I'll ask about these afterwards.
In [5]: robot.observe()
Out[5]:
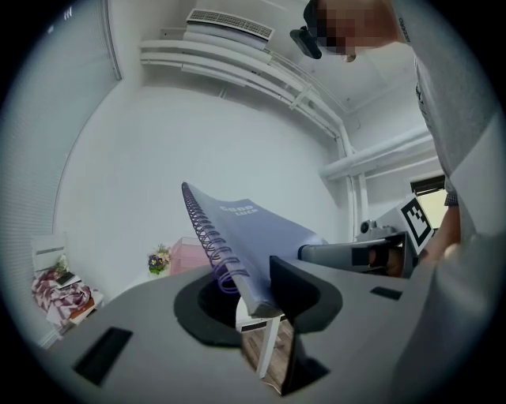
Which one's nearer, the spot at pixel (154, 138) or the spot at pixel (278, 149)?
The spot at pixel (154, 138)
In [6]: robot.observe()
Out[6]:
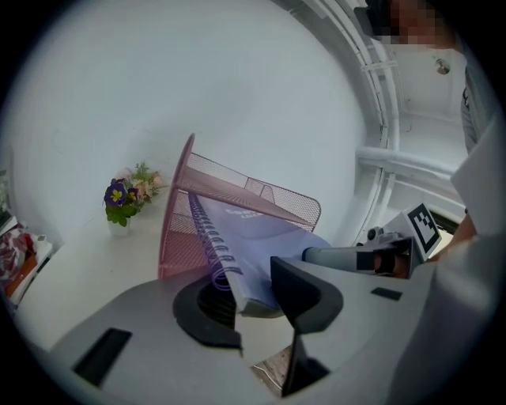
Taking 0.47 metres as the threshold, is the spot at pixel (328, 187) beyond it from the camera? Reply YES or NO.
YES
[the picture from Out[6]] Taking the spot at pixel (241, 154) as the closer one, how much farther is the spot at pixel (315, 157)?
0.28 metres
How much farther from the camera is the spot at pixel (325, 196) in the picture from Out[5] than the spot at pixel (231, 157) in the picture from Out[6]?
1.12 metres
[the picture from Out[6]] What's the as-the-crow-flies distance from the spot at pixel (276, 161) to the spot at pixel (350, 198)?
1.58 metres
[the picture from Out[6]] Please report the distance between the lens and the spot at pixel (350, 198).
1.53 metres
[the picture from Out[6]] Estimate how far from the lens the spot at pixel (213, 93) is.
0.43 metres
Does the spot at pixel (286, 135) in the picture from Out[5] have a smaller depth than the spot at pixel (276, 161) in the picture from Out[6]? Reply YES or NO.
NO
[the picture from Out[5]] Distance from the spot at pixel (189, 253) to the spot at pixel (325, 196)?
1.90 metres
